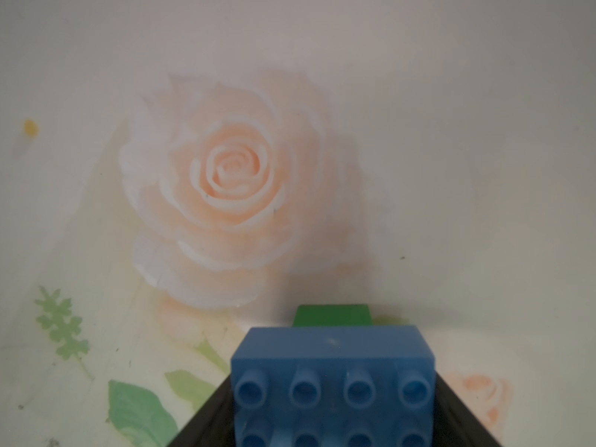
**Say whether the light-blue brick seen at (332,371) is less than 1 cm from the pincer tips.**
no

